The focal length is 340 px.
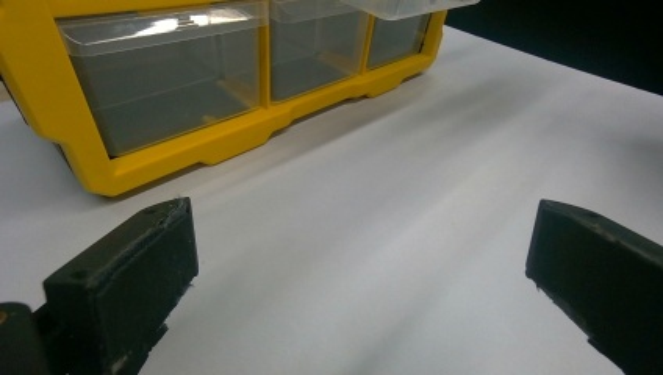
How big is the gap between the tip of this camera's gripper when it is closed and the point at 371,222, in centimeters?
11.9

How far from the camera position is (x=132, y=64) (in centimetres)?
18.7

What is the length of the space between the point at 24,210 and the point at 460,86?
1.391ft

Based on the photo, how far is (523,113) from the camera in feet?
1.243

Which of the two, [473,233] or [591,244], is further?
[473,233]

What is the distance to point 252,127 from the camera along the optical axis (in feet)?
0.860

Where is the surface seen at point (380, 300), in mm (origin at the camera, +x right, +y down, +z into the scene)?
(27, 62, 187)

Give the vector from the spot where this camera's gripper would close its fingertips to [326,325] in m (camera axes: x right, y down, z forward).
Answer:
(-0.012, 0.063, 0.060)

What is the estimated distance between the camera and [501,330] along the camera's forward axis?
18.2 centimetres

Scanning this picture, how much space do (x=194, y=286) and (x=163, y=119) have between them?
4.35 inches

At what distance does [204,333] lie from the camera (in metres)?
0.164

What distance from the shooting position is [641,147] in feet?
1.152

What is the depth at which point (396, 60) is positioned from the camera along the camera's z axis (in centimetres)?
38.6

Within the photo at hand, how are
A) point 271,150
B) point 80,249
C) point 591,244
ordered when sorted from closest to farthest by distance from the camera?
1. point 591,244
2. point 80,249
3. point 271,150

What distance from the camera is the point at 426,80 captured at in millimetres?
414

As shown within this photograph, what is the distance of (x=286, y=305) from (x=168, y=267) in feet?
0.366

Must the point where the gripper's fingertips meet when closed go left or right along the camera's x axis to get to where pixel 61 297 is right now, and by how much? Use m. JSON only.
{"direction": "left", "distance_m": 0.055}

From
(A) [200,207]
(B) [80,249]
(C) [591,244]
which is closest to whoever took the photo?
(C) [591,244]

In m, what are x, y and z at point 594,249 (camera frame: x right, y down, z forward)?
(0.049, 0.011, 0.063)

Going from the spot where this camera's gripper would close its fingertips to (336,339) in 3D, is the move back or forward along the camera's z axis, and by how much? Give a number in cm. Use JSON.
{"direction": "forward", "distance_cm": 5.5}

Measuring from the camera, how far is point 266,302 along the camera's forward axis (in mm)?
179

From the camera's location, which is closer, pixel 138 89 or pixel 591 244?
pixel 591 244

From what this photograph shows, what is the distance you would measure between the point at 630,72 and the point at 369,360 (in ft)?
2.243

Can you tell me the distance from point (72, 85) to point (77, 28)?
0.026m

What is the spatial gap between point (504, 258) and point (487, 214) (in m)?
0.039

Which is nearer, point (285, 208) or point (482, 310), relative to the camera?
point (482, 310)

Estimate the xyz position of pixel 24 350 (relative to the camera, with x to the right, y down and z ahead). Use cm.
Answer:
(-4.2, 2.2, 4.6)
